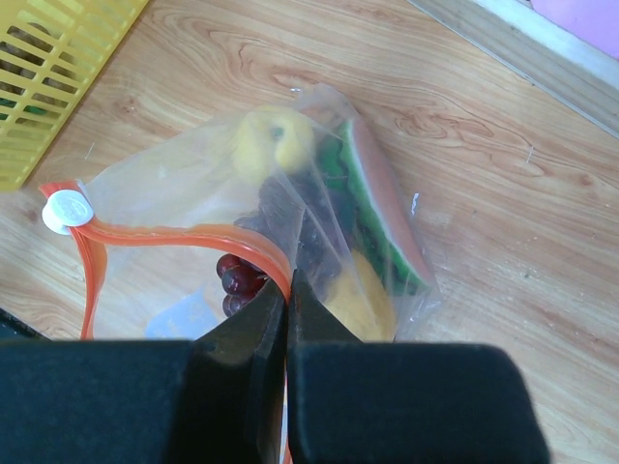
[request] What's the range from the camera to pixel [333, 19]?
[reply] Around 0.348 m.
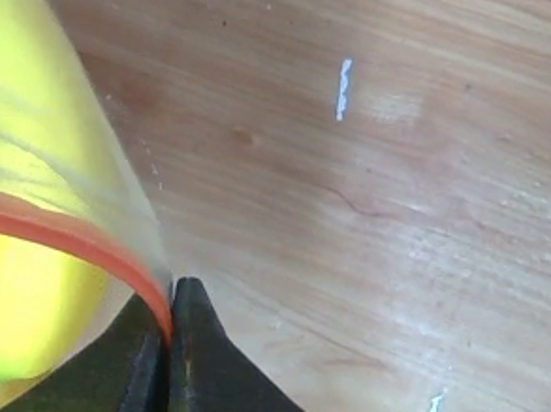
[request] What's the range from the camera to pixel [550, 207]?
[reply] Around 0.313 m.
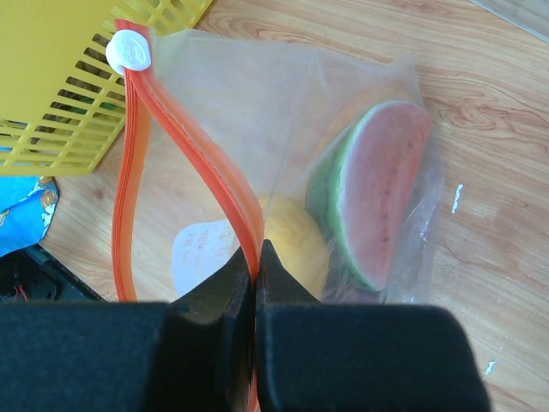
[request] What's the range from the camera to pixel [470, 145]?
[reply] Around 0.287 m.
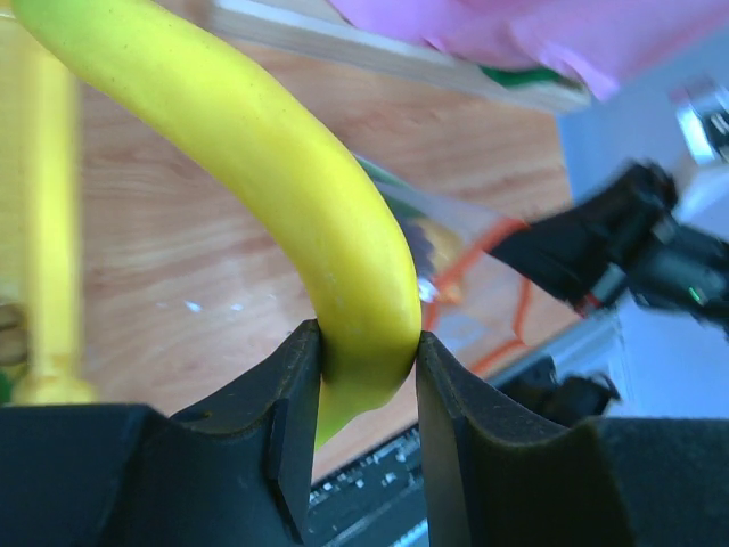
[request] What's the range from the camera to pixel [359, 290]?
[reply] Around 0.119 m.
